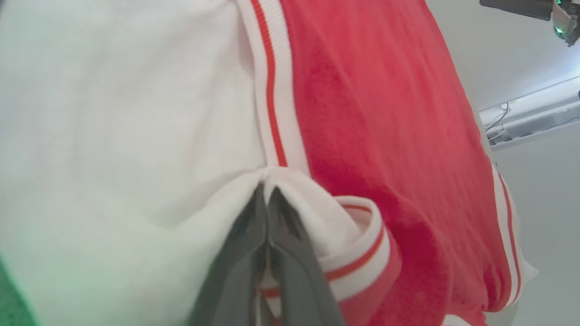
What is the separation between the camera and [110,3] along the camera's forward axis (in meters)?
0.07

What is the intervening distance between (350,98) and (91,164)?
96 millimetres

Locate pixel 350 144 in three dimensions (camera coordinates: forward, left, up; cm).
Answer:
(12.3, -2.4, 0.7)

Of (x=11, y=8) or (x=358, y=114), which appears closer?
(x=11, y=8)

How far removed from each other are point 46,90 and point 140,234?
3.8 centimetres

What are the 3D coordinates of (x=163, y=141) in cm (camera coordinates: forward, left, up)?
(7.9, 3.4, 0.6)

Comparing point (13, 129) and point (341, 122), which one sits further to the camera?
point (341, 122)

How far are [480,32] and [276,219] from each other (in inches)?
40.24

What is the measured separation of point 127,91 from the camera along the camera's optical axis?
2.92 inches

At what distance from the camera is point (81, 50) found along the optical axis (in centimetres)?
6.7

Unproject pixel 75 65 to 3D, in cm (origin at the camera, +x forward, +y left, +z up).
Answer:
(6.6, 4.9, 2.2)

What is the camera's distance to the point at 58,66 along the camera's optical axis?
6.3 centimetres

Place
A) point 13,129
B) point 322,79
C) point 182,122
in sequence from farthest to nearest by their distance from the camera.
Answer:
point 322,79 > point 182,122 > point 13,129

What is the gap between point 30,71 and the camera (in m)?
0.06

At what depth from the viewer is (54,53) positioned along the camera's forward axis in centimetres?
6.3

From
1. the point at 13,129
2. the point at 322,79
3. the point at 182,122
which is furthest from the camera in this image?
the point at 322,79

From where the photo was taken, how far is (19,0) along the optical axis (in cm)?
5.8

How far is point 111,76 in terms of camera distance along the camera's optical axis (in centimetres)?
7.2

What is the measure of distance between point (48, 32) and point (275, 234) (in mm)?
70

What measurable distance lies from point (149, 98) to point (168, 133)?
0.01 meters

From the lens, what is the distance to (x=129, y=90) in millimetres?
75
